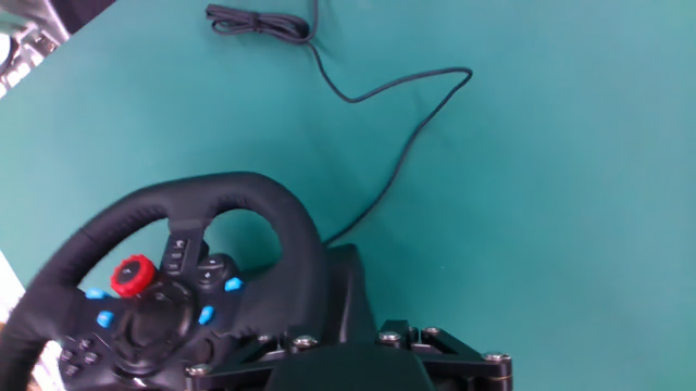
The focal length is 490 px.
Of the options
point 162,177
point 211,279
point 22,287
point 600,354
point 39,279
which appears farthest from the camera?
point 22,287

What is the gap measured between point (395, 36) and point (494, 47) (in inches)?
3.61

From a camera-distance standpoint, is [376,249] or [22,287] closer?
[376,249]

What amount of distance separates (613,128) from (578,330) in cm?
19.0

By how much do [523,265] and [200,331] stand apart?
0.297m

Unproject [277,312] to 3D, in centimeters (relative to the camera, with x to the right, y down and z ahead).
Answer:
(-4.9, 7.3, 32.5)

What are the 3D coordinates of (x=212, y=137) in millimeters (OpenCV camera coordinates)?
(-146, -68, 512)

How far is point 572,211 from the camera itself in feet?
1.492

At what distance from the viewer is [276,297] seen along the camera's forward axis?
0.332m

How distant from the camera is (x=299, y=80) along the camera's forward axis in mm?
489

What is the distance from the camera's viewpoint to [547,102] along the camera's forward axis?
44.8 cm

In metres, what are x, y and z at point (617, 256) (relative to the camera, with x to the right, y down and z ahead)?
(0.242, 0.050, 0.452)

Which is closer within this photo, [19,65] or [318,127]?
[318,127]

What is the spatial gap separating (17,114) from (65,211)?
12.1cm

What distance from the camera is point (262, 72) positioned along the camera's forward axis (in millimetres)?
494

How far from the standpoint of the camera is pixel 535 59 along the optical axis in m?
0.445

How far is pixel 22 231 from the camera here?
0.569m

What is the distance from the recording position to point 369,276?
0.499m

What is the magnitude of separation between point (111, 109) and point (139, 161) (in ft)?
0.208

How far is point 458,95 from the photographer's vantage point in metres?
0.462

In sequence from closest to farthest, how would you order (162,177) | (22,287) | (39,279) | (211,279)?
(211,279) → (39,279) → (162,177) → (22,287)

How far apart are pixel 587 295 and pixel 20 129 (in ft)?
2.051

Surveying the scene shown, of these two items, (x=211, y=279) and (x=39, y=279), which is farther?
(x=39, y=279)
